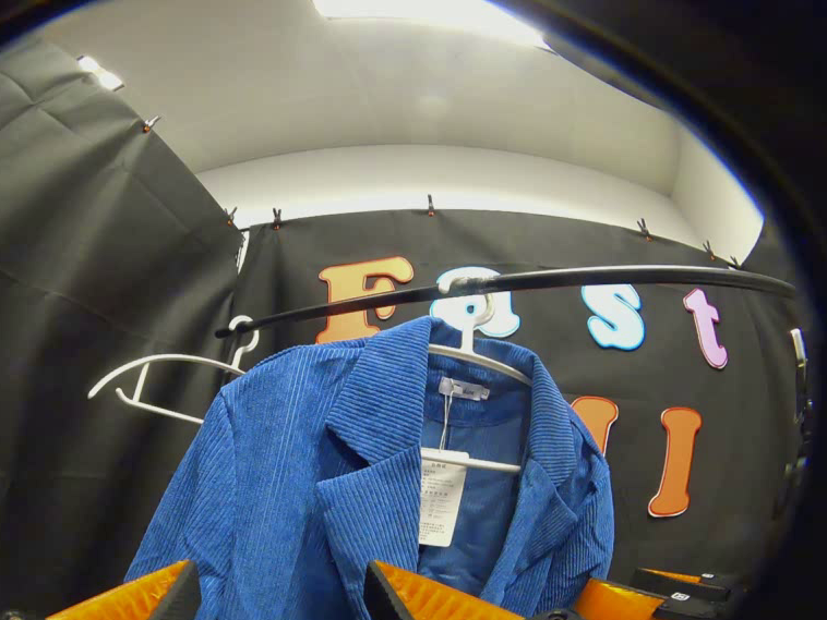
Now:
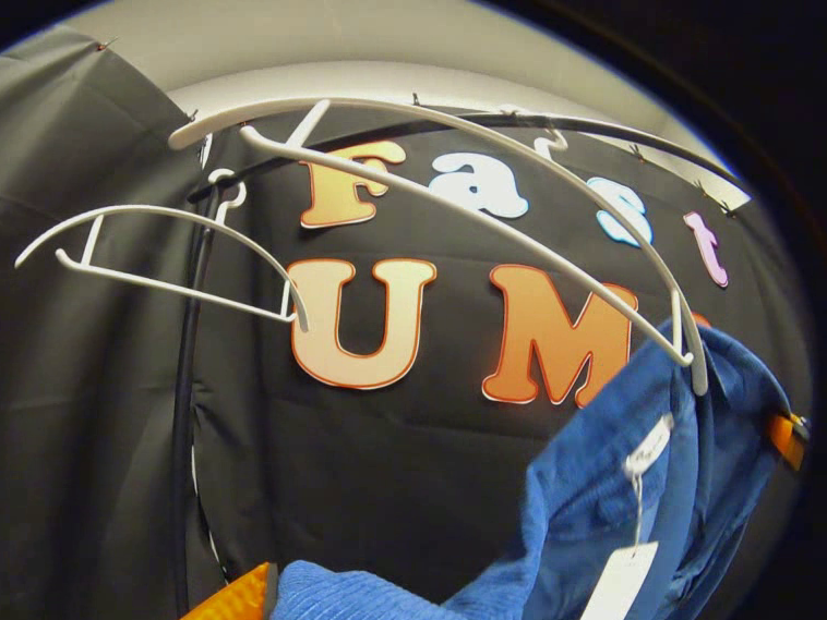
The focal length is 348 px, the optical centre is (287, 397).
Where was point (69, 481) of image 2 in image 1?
[96, 538]
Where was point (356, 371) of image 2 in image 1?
hidden
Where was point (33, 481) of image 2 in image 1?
[67, 533]
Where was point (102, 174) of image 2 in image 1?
[149, 275]
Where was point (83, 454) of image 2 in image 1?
[111, 520]
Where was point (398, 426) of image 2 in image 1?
hidden
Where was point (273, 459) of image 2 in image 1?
hidden
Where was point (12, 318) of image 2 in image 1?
[68, 405]
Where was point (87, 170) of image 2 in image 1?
[137, 277]
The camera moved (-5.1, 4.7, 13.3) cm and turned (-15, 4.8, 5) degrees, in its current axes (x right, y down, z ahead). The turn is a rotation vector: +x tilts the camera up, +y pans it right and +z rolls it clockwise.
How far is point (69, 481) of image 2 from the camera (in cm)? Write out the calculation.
In image 1: (96, 538)
Lens distortion: too large to triangulate
Depth by eye ≈ 51.2 cm
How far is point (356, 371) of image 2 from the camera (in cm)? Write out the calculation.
In image 1: hidden, so can't triangulate
Depth by eye ≈ 65.1 cm
